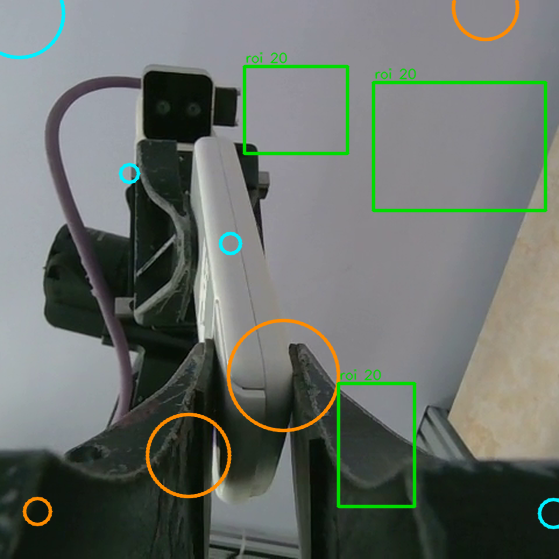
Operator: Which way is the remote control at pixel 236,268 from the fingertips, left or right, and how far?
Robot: left: 0.5 cm
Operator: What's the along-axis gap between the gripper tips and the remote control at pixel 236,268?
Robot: ~1.2 cm
